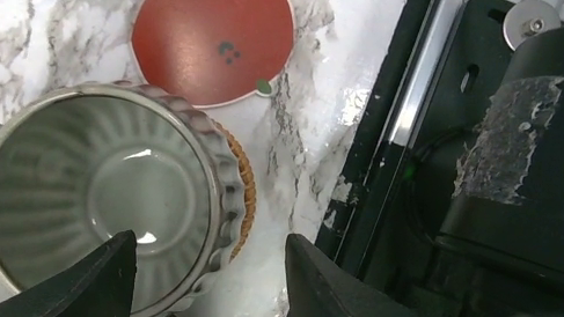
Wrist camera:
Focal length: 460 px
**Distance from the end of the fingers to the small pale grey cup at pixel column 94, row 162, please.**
10.4 centimetres

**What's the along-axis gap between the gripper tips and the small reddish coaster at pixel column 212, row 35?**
13.4 centimetres

